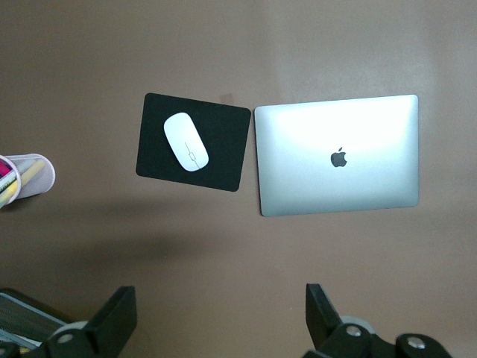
Q: Based on the wrist camera image, which vertical direction must the end effector shift to point directly at the laptop?
Answer: Up.
How much more forward travel do the fingers need to be level with the laptop in cm?
Answer: 39.3 cm.
what sideways move puts the gripper in line with the laptop in cm?
Answer: Right 18.3 cm.
